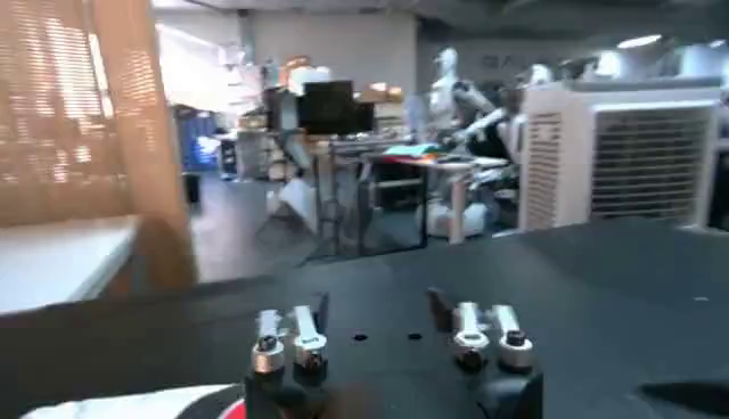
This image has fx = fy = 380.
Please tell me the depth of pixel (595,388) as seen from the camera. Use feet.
1.2 feet

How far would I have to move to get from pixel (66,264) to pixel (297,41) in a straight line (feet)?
22.8 feet

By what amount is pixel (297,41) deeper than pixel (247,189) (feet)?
4.0 feet

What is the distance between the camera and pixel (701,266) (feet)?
2.0 feet

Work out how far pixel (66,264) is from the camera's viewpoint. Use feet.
2.4 feet

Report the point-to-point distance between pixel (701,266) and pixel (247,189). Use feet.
18.1 feet

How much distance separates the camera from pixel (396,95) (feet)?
24.2 feet

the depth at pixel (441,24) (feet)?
22.5 feet

